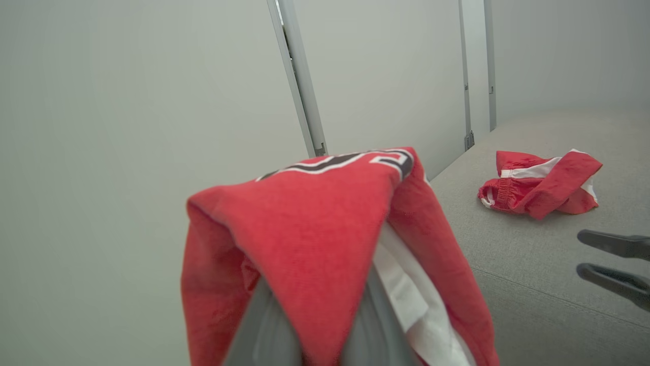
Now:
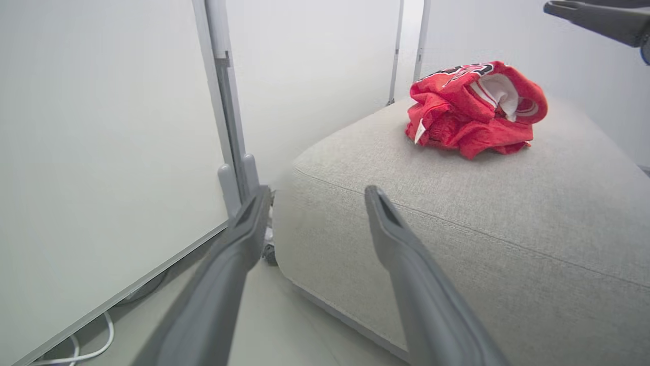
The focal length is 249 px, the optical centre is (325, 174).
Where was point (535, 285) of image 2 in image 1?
[592, 336]
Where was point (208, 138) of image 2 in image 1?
hidden
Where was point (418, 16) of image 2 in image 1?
[483, 51]
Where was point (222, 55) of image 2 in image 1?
[319, 146]
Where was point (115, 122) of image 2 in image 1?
hidden
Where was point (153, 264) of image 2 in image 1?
hidden
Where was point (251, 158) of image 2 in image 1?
hidden
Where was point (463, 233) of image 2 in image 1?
[529, 292]
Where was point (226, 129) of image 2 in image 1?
hidden
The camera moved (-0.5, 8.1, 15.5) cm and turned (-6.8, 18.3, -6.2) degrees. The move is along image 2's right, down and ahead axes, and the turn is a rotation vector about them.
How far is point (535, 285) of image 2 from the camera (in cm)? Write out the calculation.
Same point in image 1: (592, 336)
Lens distortion: too large to triangulate
Depth by eye ~ 23.2 cm
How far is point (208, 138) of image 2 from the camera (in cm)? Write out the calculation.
Same point in image 1: hidden, so can't triangulate
Depth by eye ~ 57.6 cm
